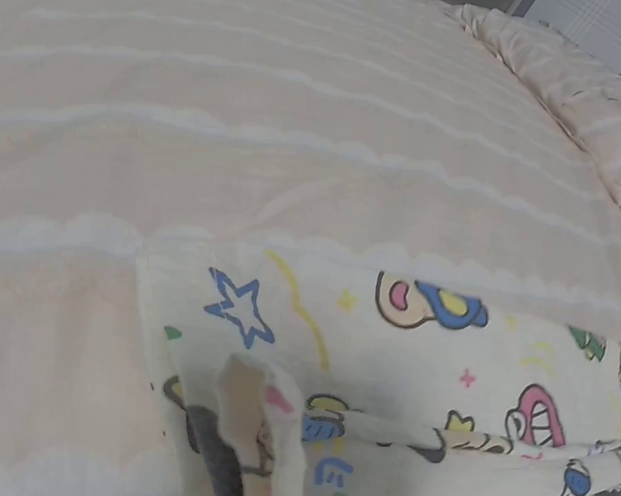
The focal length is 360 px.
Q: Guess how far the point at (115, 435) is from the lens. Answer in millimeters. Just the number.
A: 74
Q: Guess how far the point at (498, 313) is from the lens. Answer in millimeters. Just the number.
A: 158
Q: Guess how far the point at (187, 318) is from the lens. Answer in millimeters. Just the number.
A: 95
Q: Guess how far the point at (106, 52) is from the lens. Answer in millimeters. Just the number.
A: 192
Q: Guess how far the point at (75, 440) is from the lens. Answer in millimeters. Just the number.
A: 69
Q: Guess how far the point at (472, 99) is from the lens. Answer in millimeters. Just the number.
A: 397
